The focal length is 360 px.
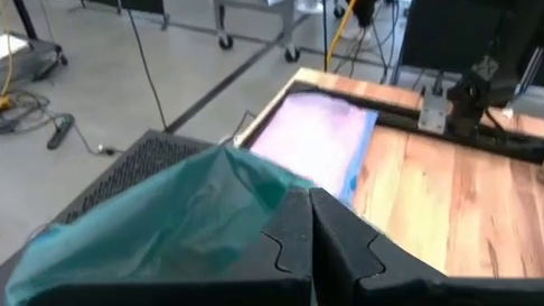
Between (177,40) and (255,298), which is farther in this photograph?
(177,40)

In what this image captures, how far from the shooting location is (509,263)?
510 mm

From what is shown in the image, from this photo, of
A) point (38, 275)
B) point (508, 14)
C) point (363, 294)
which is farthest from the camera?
point (508, 14)

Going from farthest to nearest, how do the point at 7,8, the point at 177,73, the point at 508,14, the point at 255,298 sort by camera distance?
the point at 7,8 > the point at 177,73 > the point at 508,14 > the point at 255,298

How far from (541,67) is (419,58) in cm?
77.2

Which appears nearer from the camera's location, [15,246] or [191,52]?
[15,246]

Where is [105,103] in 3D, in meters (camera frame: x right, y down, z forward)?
(-1.071, -0.319, 2.349)

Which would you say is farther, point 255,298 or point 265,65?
point 265,65

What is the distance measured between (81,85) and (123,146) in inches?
33.65

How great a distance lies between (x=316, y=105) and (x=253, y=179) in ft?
1.632

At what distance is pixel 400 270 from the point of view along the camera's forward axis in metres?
0.060

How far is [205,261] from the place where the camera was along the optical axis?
0.329 meters

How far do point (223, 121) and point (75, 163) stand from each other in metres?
0.819

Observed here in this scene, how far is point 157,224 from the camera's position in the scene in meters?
0.302

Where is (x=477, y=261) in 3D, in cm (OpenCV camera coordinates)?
(29.5, 15.6, 51.3)

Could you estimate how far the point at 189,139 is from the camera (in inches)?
41.52

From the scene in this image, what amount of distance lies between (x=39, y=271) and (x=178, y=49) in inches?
117.83

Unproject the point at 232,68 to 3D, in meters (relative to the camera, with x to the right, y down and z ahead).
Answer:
(-0.300, -0.636, 2.738)

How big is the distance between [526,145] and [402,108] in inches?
9.77

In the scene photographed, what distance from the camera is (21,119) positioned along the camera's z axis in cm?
217.9

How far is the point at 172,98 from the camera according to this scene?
2407mm

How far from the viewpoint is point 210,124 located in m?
2.160

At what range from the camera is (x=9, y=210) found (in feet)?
5.351
